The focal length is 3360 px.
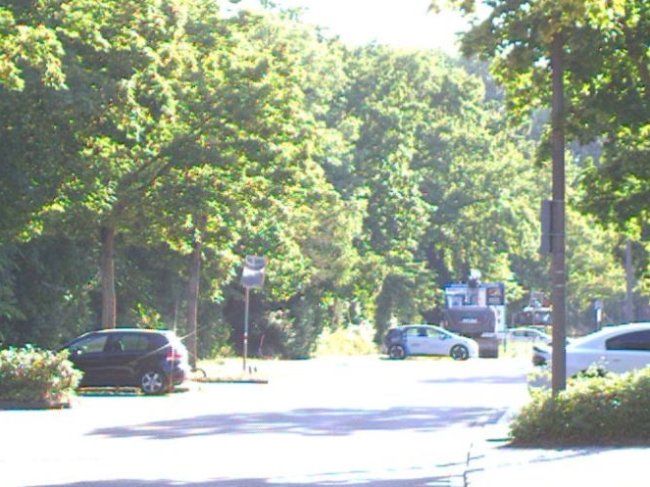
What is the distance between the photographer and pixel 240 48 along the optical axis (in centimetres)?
7998

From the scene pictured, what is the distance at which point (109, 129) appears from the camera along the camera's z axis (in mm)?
68202

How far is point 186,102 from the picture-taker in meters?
66.3

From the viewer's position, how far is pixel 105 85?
60765 millimetres
